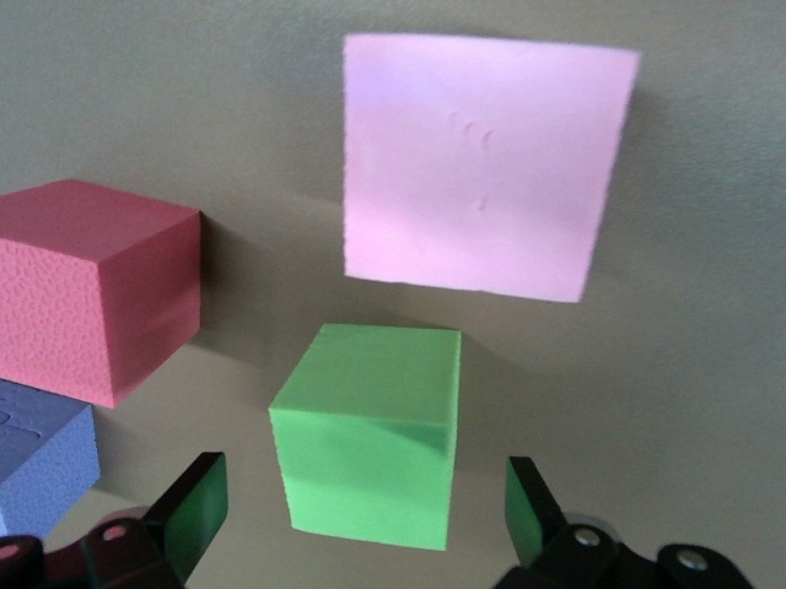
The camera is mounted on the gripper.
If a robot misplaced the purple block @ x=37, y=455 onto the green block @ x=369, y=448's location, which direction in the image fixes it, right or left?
Left

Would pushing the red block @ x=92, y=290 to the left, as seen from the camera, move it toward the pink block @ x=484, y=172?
No

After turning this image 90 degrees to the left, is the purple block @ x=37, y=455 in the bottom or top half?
Bottom

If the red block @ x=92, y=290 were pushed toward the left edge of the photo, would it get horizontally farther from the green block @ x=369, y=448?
Yes

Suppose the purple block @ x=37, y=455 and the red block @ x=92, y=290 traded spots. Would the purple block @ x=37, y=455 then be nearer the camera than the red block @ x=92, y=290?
Yes

